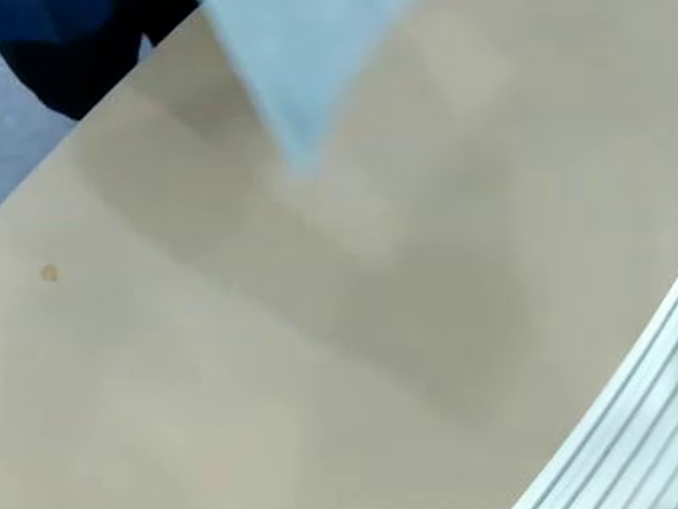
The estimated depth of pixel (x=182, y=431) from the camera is 0.660 metres.
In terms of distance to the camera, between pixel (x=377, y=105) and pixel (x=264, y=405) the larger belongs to pixel (x=377, y=105).
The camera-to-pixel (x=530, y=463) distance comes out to 0.658 metres.
